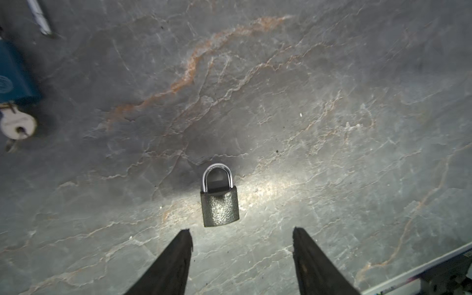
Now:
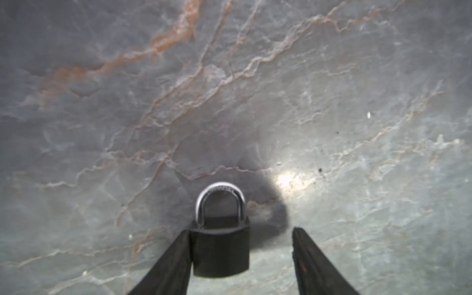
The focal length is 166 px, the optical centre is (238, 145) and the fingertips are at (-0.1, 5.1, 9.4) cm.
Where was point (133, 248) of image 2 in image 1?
[163, 216]
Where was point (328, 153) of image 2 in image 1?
[280, 140]
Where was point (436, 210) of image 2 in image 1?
[356, 171]
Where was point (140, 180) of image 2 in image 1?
[166, 168]
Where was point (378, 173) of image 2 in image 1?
[314, 150]
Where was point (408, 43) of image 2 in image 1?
[315, 72]
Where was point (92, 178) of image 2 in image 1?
[136, 170]
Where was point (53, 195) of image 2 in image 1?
[112, 184]
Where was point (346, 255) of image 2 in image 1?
[304, 208]
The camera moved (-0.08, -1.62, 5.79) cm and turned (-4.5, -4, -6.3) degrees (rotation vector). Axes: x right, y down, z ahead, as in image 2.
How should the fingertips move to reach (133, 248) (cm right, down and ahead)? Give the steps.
Same point in image 1: (163, 216)
Lens distortion: small
With the camera's turn undone = (163, 216) rotated by (4.5, 4, 6.3) degrees = (172, 192)
Shift in y = 192 − 248 = -56 px
Pixels from centre = 192 − 145 = 47 px
Depth = (focal length × move down − pixels from centre × move ahead) / shift = (166 × (-1.62) − 47 × 5.79) / (-56) = (-268.92 − 272.13) / (-56) = -541.05 / (-56) = 9.7 cm
Right of the camera ≈ -6.1 cm
Down from the camera ≈ 5.6 cm
From the fingertips = (right, down, depth) − fingertips = (-6.1, 5.6, 9.7) − (-0.1, 5.1, 9.4) = (-6.0, 0.5, 0.3) cm
Would the fingertips close on that exact spot? no
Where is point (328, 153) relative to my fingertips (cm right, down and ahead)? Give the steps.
Same point in image 1: (280, 140)
Lens distortion: small
With the camera's turn undone = (280, 140) rotated by (4.5, 4, 6.3) degrees = (294, 132)
Shift in x = 294 − 328 = -34 px
Pixels from centre = 294 − 238 = 56 px
Depth = (focal length × move right − pixels from centre × move ahead) / shift = (166 × (-0.08) − 56 × 5.79) / (-34) = (-13.28 − 324.24) / (-34) = -337.52 / (-34) = 9.9 cm
Right of the camera = (x − centre x) × depth / focal length = (328 − 238) × 9.9 / 166 = 5.4 cm
Down from the camera = (y − centre y) × depth / focal length = (153 − 145) × 9.9 / 166 = 0.5 cm
From the fingertips = (right, down, depth) − fingertips = (5.4, 0.5, 9.9) − (-0.1, 5.1, 9.4) = (5.5, -4.6, 0.5) cm
Would the fingertips close on that exact spot? no
